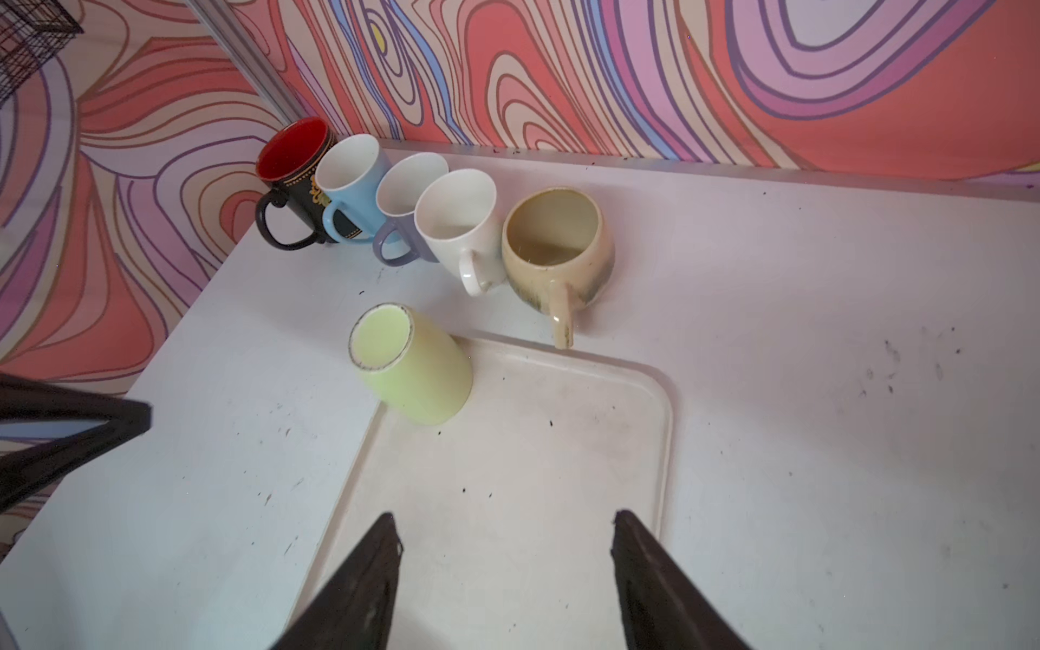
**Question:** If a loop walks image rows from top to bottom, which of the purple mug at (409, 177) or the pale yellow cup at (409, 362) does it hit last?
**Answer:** the pale yellow cup

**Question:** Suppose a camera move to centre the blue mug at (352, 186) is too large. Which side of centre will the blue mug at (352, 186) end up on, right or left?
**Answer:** right

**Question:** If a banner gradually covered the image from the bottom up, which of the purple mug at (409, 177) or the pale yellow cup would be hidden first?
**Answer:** the pale yellow cup

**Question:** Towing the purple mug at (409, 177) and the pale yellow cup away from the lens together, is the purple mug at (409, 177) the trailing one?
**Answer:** no

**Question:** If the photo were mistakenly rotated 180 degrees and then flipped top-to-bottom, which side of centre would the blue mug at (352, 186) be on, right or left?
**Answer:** right

